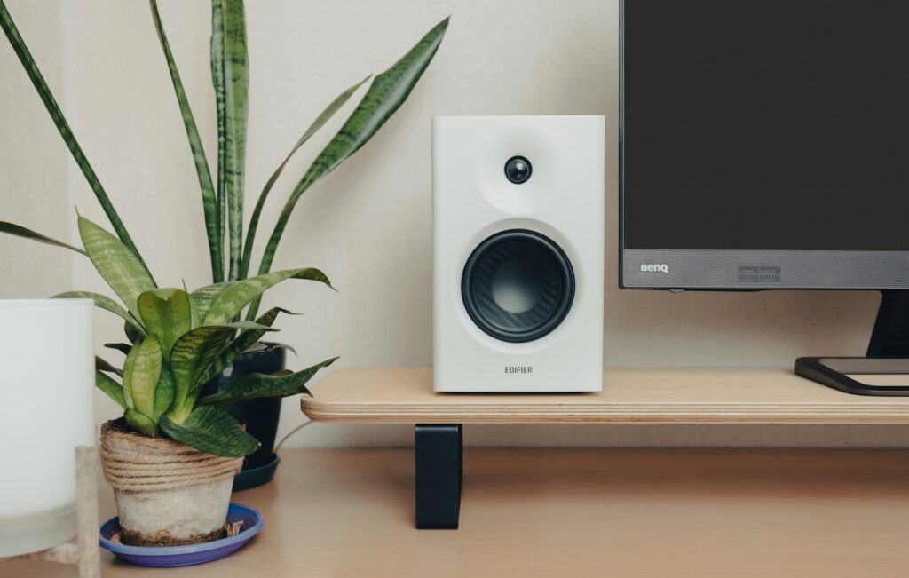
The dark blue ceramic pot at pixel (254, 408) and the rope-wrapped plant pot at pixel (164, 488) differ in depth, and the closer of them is the rope-wrapped plant pot.
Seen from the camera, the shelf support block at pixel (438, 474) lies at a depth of seven hundred seventy-four millimetres.
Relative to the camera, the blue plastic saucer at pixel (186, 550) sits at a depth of six hundred ninety-seven millimetres.
